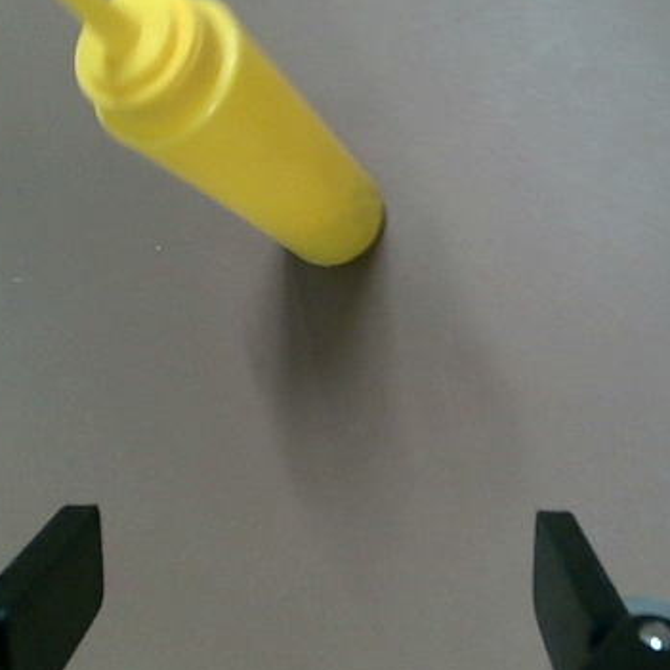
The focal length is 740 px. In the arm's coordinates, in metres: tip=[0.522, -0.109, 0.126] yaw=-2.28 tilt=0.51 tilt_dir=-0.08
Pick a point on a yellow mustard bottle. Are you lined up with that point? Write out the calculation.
Yellow mustard bottle: pixel (170, 71)
Where the gripper would land: (448, 503)
Error right in the image: about -0.036 m
Error up in the image: about 0.111 m
Image right, in the arm's axes = (cos(yaw), sin(yaw)) = (cos(-2.28), sin(-2.28)) = (-0.651, -0.759)
Image up, in the arm's axes = (-sin(yaw), cos(yaw)) = (0.759, -0.651)
Move = error right * image right + error up * image up = -0.036 * (-0.651, -0.759) + 0.111 * (0.759, -0.651) = (0.108, -0.045) m
New position = tip + move = (0.522, -0.109) + (0.108, -0.045) = (0.630, -0.154) m
Length of the move = sqrt(0.108^2 + (-0.045)^2) = 0.117 m
Lined up (within 0.02 m)? 0.117 >= 0.02, so no
